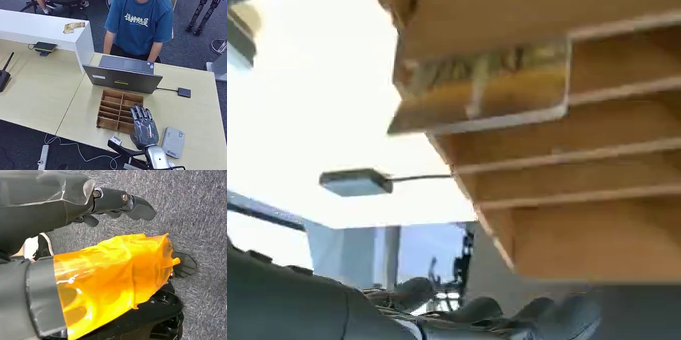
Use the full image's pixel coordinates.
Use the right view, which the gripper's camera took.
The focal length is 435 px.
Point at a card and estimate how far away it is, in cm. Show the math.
Pixel: (483, 88)
Opposite edges: (402, 100), (567, 71)
Size in the image = √((567 - 402)² + (100 - 71)²) = 168 px
Physical size ≈ 5.2 cm
Distance = focal length × physical size / size in the image = 435 × 5.2 / 168 = 13.5 cm
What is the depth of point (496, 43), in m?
0.141
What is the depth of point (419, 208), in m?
0.618
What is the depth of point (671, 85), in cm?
14.4
